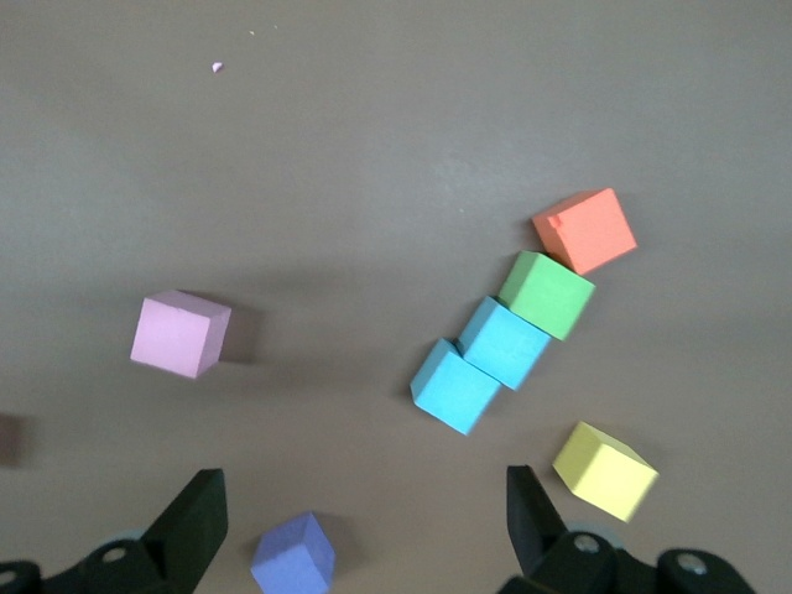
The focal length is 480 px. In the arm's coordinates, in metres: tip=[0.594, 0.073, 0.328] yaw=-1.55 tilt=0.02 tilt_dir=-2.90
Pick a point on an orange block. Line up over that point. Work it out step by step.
Orange block: pixel (584, 232)
Spot straight below the gripper: (384, 314)
Offset right in the image ≈ 0.182 m
Offset up in the image ≈ 0.082 m
Image right, in the arm's axes = (cos(yaw), sin(yaw)) = (cos(-1.55), sin(-1.55)) = (0.021, -1.000)
Image up, in the arm's axes = (-sin(yaw), cos(yaw)) = (1.000, 0.021)
Move = offset right × image right + offset up × image up = 0.182 × (0.021, -1.000) + 0.082 × (1.000, 0.021) = (0.086, -0.180) m
Target = tip + move = (0.594, 0.073) + (0.086, -0.180) = (0.680, -0.107) m
Distance to move = √(0.086² + (-0.180)²) = 0.199 m
Lined up before the move (within 0.02 m)? 0.199 ≥ 0.02, so no
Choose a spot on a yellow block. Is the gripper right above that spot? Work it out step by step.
Yellow block: pixel (600, 469)
Spot straight below the gripper: (384, 314)
Offset right in the image ≈ 0.208 m
Offset up in the image ≈ -0.145 m
Image right, in the arm's axes = (cos(yaw), sin(yaw)) = (cos(-1.55), sin(-1.55)) = (0.021, -1.000)
Image up, in the arm's axes = (-sin(yaw), cos(yaw)) = (1.000, 0.021)
Move = offset right × image right + offset up × image up = 0.208 × (0.021, -1.000) + (-0.145) × (1.000, 0.021) = (-0.141, -0.211) m
Target = tip + move = (0.594, 0.073) + (-0.141, -0.211) = (0.453, -0.138) m
Distance to move = √((-0.141)² + (-0.211)²) = 0.254 m
Lined up (within 0.02 m)? 0.254 ≥ 0.02, so no
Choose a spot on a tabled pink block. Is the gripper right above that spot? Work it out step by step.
Tabled pink block: pixel (180, 334)
Spot straight below the gripper: (384, 314)
Offset right in the image ≈ -0.181 m
Offset up in the image ≈ -0.004 m
Image right, in the arm's axes = (cos(yaw), sin(yaw)) = (cos(-1.55), sin(-1.55)) = (0.021, -1.000)
Image up, in the arm's axes = (-sin(yaw), cos(yaw)) = (1.000, 0.021)
Move = offset right × image right + offset up × image up = -0.181 × (0.021, -1.000) + (-0.004) × (1.000, 0.021) = (-0.008, 0.181) m
Target = tip + move = (0.594, 0.073) + (-0.008, 0.181) = (0.586, 0.254) m
Distance to move = √((-0.008)² + 0.181²) = 0.181 m
Lined up (within 0.02 m)? 0.181 ≥ 0.02, so no
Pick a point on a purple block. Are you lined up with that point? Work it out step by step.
Purple block: pixel (295, 556)
Spot straight below the gripper: (384, 314)
Offset right in the image ≈ -0.089 m
Offset up in the image ≈ -0.227 m
Image right, in the arm's axes = (cos(yaw), sin(yaw)) = (cos(-1.55), sin(-1.55)) = (0.021, -1.000)
Image up, in the arm's axes = (-sin(yaw), cos(yaw)) = (1.000, 0.021)
Move = offset right × image right + offset up × image up = -0.089 × (0.021, -1.000) + (-0.227) × (1.000, 0.021) = (-0.229, 0.084) m
Target = tip + move = (0.594, 0.073) + (-0.229, 0.084) = (0.365, 0.157) m
Distance to move = √((-0.229)² + 0.084²) = 0.244 m
Lined up (within 0.02 m)? 0.244 ≥ 0.02, so no
